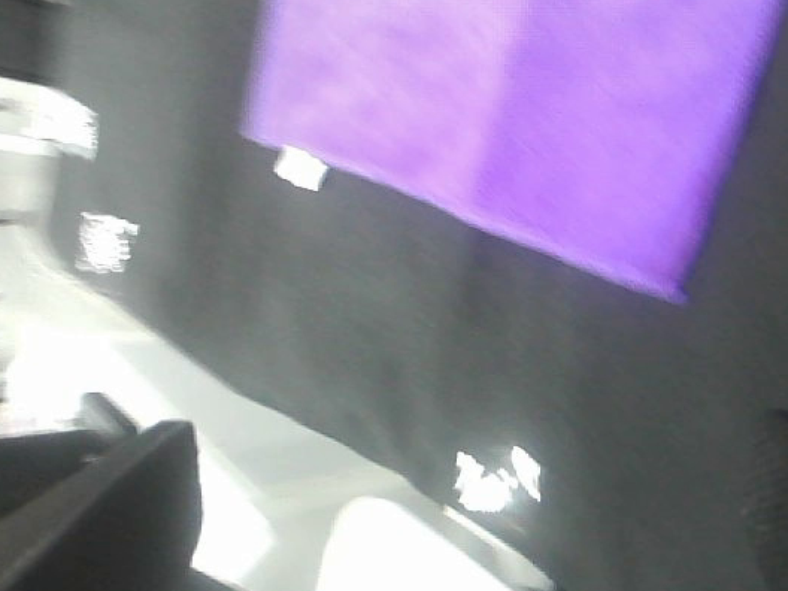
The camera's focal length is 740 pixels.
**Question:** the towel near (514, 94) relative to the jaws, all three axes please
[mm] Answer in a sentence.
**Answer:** Your fingertips get to the towel near (514, 94) if you move the hand 26 millimetres right, 28 millimetres up and 248 millimetres forward.

